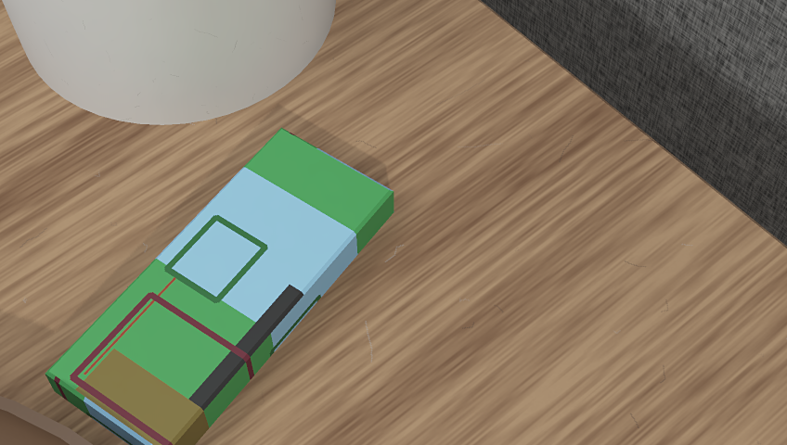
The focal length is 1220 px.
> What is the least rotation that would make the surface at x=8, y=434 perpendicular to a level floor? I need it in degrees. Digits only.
39
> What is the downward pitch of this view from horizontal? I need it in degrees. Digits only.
56
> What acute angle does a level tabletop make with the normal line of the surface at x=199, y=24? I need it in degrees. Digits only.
0
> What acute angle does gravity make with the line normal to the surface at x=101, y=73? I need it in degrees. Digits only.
88
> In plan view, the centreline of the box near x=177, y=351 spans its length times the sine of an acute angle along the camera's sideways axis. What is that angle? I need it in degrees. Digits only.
36
